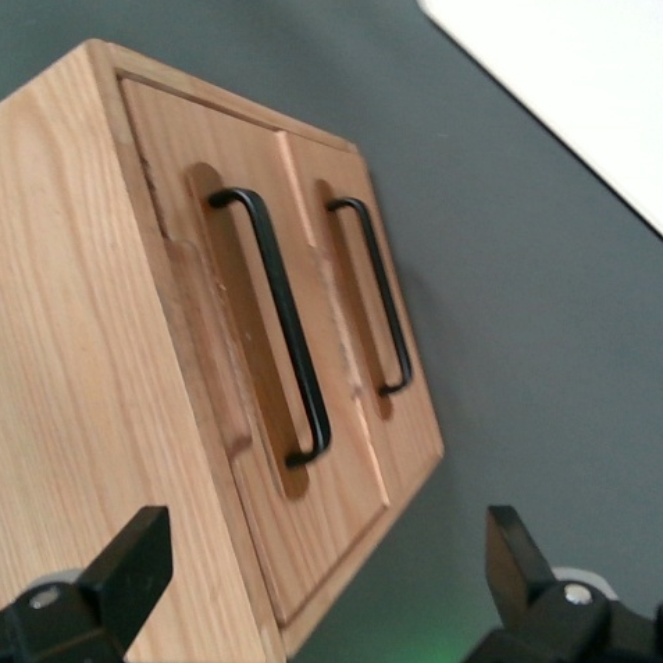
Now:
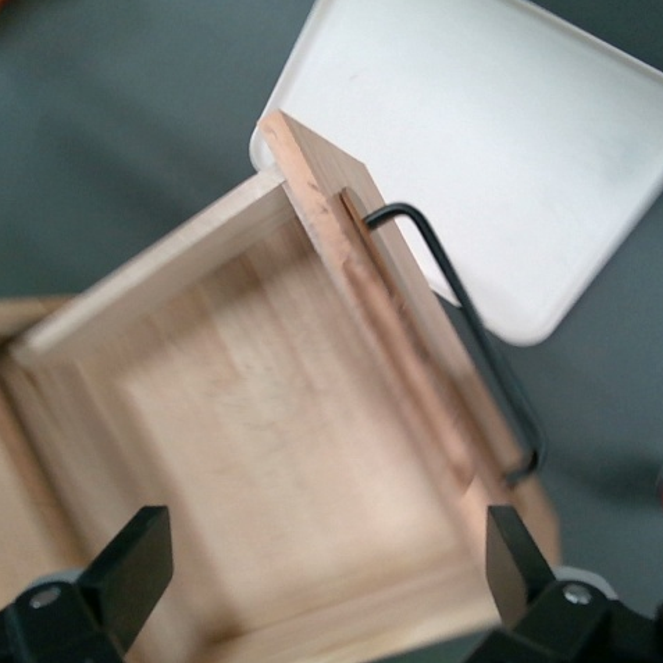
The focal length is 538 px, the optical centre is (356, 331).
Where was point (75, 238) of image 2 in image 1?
[201, 50]
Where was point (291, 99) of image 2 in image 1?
out of view
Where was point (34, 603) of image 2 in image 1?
on the gripper
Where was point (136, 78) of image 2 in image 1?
out of view
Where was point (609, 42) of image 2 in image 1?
out of view
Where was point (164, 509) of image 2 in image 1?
on the gripper
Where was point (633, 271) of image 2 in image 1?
out of view
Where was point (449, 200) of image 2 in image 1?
out of view
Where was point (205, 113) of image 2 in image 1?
out of view
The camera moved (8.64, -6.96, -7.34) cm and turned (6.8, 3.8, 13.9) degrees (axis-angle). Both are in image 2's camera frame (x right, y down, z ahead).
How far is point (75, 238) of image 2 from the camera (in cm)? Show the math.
Same point in image 1: (201, 50)
Lens distortion: small
Corrected for the turn = (201, 50) rotated by (-6.8, -3.8, -13.9) degrees = (116, 168)
Disparity in y = 168 - 238 = -70 px
Pixels from centre = 168 - 331 = -163 px
Depth = (focal length * move down - pixels from centre * move ahead) / disparity = (538 * (-6.96) - (-163) * (-7.34)) / (-70) = (-3744.48 - 1196.42) / (-70) = -4940.9 / (-70) = 70.6 cm
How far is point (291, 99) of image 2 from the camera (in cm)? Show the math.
Same point in image 1: out of view, so can't triangulate
Depth: about 57.5 cm
